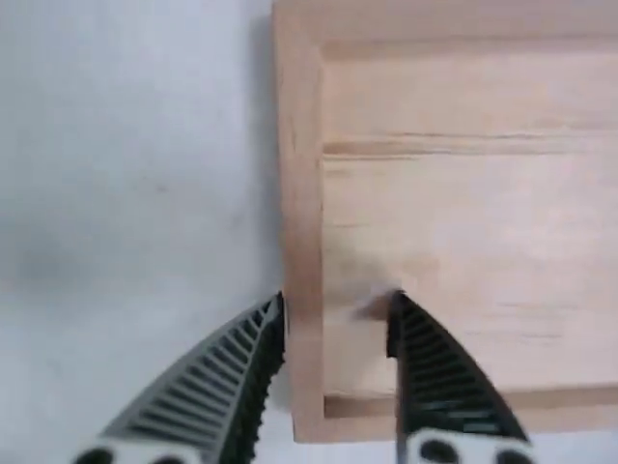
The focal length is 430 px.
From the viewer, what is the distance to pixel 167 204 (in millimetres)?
118

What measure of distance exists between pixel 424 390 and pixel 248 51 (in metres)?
0.086

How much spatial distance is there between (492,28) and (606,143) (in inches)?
1.78

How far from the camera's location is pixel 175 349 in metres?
0.134

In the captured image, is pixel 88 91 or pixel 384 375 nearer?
pixel 88 91

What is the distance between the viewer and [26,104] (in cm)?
10.8

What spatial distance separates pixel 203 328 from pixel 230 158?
53 mm

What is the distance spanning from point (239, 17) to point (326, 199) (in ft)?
0.159

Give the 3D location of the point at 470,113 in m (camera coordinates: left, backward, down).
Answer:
(-0.041, -0.110, -0.030)

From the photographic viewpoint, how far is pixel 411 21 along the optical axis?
0.097 meters

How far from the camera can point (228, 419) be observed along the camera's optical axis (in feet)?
0.273

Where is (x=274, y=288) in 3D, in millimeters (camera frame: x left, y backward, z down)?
(10, -127, 16)

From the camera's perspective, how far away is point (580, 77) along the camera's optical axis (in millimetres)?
107

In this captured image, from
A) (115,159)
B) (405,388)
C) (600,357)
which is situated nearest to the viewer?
(405,388)

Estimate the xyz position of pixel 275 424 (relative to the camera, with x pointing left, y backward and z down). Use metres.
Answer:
(0.011, -0.145, 0.063)

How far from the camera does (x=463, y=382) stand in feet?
0.299

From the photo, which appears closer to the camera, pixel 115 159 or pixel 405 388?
pixel 405 388

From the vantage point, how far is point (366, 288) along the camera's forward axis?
4.99 inches

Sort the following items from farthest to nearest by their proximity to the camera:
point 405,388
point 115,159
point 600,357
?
point 600,357 > point 115,159 > point 405,388

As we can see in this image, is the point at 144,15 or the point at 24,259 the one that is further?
the point at 24,259

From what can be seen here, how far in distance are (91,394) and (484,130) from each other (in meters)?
0.140

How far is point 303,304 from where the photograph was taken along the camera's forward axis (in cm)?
12.0

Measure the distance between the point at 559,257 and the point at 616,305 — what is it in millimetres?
26
